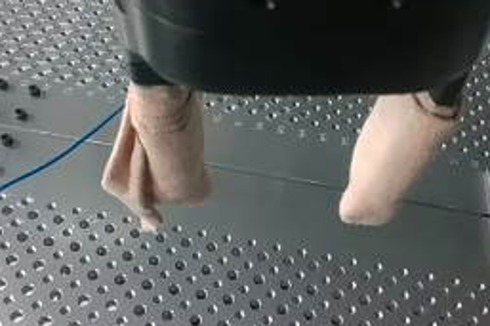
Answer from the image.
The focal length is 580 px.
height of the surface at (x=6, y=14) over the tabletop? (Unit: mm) 0 millimeters.
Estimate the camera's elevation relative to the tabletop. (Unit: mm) 393 millimeters.
